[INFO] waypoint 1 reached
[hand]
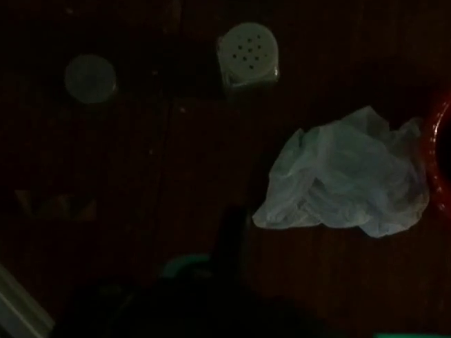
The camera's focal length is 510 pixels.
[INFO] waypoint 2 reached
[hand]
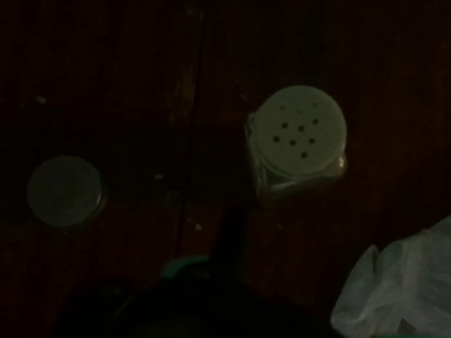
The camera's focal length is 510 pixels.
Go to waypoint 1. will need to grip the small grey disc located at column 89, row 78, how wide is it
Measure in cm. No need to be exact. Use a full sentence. The estimated width of the small grey disc located at column 89, row 78 is 4 cm.
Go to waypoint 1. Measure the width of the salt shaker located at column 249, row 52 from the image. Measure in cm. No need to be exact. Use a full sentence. The salt shaker located at column 249, row 52 is roughly 4 cm across.
